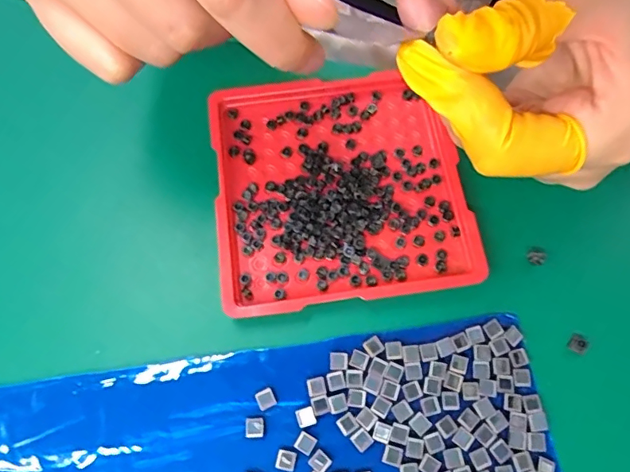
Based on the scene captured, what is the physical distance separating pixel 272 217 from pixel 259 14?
8.7 centimetres

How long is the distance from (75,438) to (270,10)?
15.4 centimetres

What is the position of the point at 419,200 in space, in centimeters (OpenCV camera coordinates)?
(4.4, -1.5, 20.5)

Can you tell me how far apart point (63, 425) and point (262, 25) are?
0.149 metres

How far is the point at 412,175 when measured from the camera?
0.682 feet

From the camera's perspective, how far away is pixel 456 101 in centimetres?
14.4

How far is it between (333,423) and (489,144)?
0.107 metres

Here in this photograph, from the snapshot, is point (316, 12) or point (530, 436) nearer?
point (316, 12)

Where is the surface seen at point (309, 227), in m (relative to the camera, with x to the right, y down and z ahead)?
(-0.002, -0.003, 0.198)

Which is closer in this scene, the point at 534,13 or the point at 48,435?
the point at 534,13

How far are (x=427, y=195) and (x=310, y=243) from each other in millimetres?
53

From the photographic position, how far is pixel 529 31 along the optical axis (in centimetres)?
14.1

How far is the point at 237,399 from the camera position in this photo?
0.585ft

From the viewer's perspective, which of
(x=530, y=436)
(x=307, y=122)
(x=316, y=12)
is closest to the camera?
(x=316, y=12)

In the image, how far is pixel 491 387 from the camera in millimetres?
176

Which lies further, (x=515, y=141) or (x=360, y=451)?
(x=360, y=451)

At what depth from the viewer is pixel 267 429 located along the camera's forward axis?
6.84 inches

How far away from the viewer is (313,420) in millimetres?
173

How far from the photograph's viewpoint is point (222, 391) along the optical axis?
0.592ft

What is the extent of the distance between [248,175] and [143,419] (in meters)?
0.102

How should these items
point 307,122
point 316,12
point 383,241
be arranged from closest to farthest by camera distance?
point 316,12 → point 383,241 → point 307,122

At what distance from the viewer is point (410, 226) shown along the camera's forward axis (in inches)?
7.89

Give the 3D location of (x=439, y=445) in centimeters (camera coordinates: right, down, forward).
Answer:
(4.3, 7.2, 17.0)
